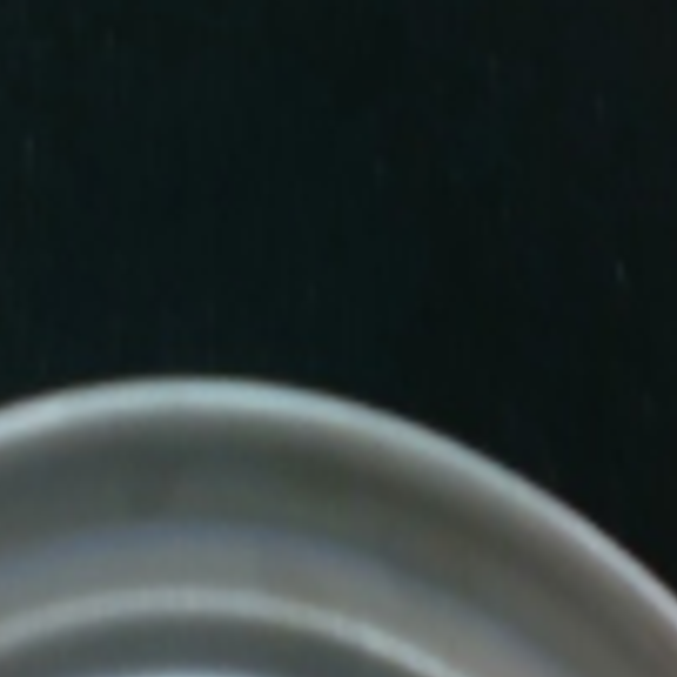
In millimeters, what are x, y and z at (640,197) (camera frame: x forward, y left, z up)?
(178, -32, 10)

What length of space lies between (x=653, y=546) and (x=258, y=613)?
0.141ft

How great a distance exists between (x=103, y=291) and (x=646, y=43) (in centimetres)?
6.1

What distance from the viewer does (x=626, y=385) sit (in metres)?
0.18

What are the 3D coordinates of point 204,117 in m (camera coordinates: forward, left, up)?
(0.174, 0.014, 0.016)

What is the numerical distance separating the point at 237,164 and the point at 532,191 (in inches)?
1.24

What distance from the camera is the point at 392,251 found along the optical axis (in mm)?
174

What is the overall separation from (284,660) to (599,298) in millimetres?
43

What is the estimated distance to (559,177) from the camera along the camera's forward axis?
17.7 centimetres

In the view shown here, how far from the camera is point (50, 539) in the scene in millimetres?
154

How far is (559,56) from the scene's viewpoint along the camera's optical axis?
178mm

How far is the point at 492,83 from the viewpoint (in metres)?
0.18

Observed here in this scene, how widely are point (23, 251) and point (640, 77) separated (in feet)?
0.22

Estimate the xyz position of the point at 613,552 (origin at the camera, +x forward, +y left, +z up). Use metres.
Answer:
(0.160, -0.026, -0.014)

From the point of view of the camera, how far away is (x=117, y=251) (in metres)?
0.17

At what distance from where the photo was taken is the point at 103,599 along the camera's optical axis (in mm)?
157

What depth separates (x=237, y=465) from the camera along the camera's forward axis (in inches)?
6.13
